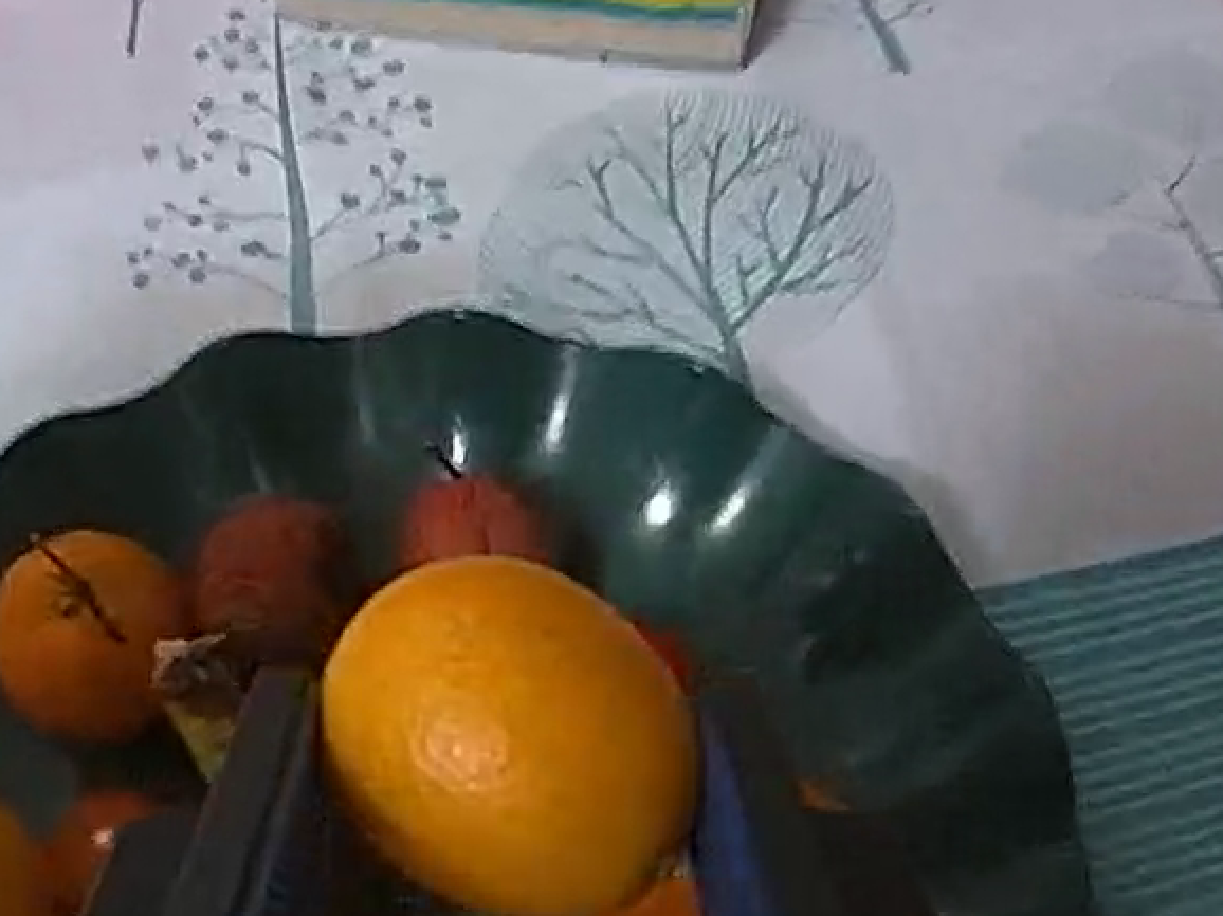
If the dark green fruit bowl @ (796, 572) were dragged vertically to the bottom of the photo, would the bottom-left quarter contain it?
no
Which direction, left or right, would you tug the dark green fruit bowl @ (796, 572) to get it nearer the middle of the image?
left
